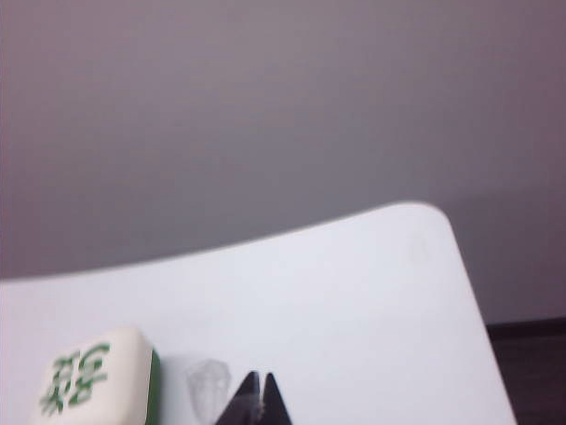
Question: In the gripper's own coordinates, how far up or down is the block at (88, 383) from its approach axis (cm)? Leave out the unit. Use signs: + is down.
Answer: 18.9

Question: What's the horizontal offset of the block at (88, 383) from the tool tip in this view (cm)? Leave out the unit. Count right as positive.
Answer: -15.0

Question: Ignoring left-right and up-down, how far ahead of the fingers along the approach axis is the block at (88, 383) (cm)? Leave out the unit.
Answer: 13.8

